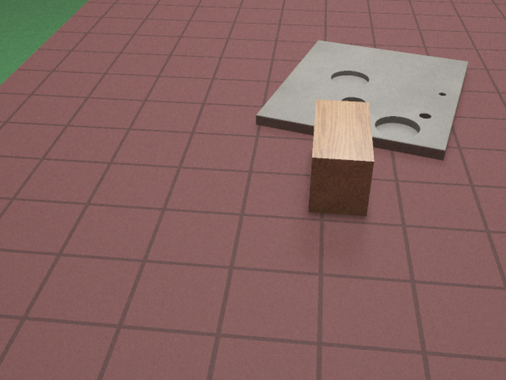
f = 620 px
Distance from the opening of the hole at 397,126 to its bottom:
7 mm
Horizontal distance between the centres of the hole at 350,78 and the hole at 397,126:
108 mm
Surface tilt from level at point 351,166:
90 degrees
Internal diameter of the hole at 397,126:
40 mm
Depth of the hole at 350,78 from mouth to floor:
5 mm
